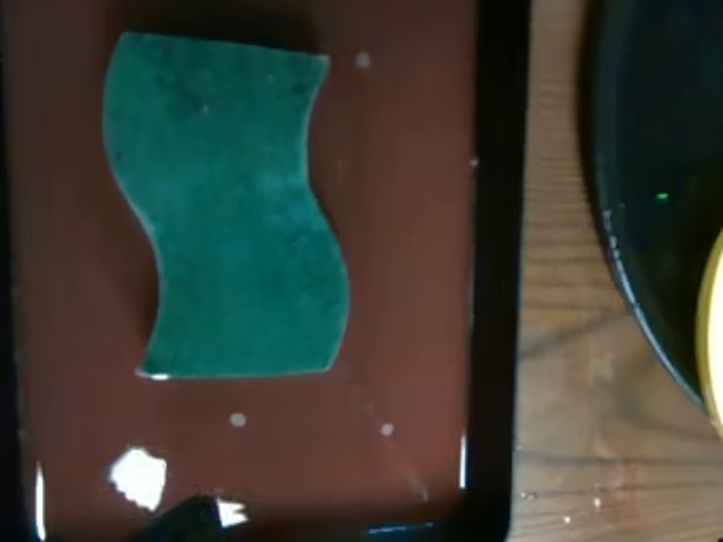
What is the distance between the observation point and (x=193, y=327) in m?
0.26

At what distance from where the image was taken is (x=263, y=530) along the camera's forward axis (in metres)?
0.30

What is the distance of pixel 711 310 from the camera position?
0.30 metres

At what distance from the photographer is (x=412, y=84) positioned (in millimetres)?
283

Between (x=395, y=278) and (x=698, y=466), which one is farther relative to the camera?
(x=698, y=466)

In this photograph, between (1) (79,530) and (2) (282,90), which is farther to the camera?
(1) (79,530)

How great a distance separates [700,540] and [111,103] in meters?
0.34

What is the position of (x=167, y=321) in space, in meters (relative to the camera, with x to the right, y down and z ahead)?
(-0.067, 0.018, 0.258)

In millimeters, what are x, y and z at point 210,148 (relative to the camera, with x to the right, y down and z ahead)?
(-51, -42, 251)

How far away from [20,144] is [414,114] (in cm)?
14.2

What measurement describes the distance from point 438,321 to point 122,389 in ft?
0.41

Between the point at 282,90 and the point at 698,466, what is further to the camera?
the point at 698,466

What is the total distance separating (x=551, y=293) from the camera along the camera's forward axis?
308 mm

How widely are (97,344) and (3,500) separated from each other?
6.6 cm

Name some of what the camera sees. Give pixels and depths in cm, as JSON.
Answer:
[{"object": "green sponge", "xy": [229, 205], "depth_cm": 25.5}]

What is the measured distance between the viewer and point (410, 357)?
29.7cm

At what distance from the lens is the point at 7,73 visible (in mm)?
259

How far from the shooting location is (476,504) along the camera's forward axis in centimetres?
31.0
